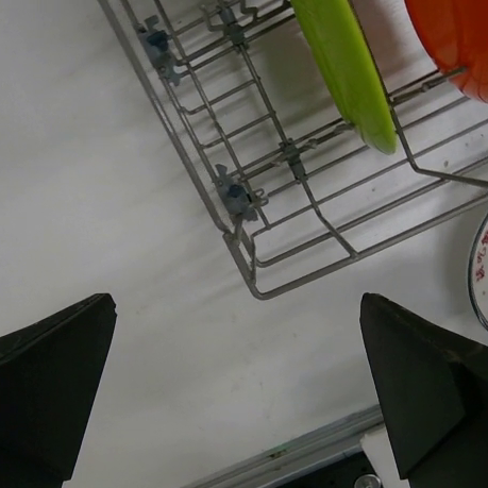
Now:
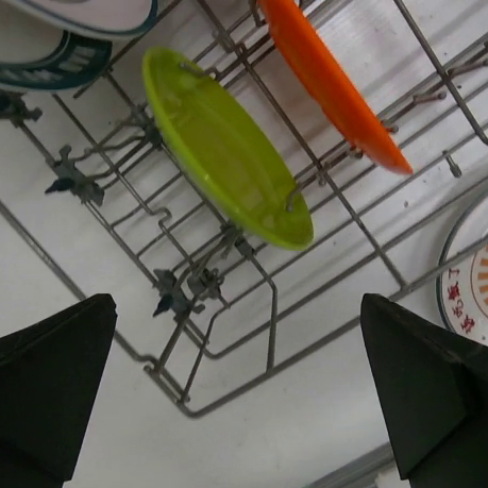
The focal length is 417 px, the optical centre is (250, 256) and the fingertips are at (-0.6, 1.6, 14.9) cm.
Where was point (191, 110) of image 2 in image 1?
out of view
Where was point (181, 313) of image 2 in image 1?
[236, 215]
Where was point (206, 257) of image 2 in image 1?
[260, 170]
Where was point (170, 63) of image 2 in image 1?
out of view
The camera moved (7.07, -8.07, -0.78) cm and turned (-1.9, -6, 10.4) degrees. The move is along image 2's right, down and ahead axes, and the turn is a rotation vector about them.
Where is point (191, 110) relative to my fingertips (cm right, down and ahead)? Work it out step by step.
In image 1: out of view, so can't triangulate
Estimated depth: about 24.8 cm
Right of the camera = (x - centre x) * depth / focal length = (191 - 250) * 24.8 / 417 = -3.5 cm
Down from the camera = (y - centre y) * depth / focal length = (110 - 256) * 24.8 / 417 = -8.7 cm
Offset = (right, down, depth) - fingertips = (-3.5, -8.7, 24.8) - (-0.6, 1.6, 14.9) = (-2.9, -10.3, 9.9) cm
Would the fingertips close on that exact spot? no
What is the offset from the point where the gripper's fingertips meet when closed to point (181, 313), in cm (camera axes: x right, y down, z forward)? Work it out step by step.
In image 1: (236, 215)
Lens distortion: small
Corrected for the turn = (236, 215) rotated by (1.9, 6, -10.4) degrees = (271, 200)
Disparity in y = 200 - 313 = -113 px
Pixels from centre = 200 - 256 = -56 px
Depth = (focal length * move down - pixels from centre * move ahead) / disparity = (417 * (-8.07) - (-56) * (-0.78)) / (-113) = (-3365.19 - 43.68) / (-113) = -3408.87 / (-113) = 30.2 cm
Right of the camera = (x - centre x) * depth / focal length = (181 - 250) * 30.2 / 417 = -5.0 cm
Down from the camera = (y - centre y) * depth / focal length = (313 - 256) * 30.2 / 417 = 4.1 cm
Offset = (right, down, depth) - fingertips = (-5.0, 4.1, 30.2) - (-0.6, 1.6, 14.9) = (-4.4, 2.5, 15.3) cm
Would the fingertips close on that exact spot? no
